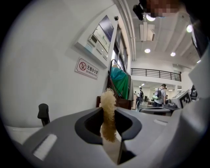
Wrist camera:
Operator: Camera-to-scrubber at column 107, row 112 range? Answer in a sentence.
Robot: The scrubber at column 107, row 112 lies at roughly 0.086 m from the camera.
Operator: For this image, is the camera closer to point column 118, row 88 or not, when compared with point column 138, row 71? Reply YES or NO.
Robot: YES
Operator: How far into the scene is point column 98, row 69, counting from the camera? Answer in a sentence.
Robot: The depth of point column 98, row 69 is 0.528 m.
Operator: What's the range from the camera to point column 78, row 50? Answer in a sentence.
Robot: By my estimate, point column 78, row 50 is 0.299 m from the camera.
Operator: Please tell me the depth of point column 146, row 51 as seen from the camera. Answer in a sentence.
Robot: Measured from the camera, point column 146, row 51 is 3.468 m away.
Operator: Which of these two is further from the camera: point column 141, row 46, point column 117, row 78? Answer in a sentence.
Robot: Comparing point column 141, row 46 with point column 117, row 78, the object at greater depth is point column 141, row 46.
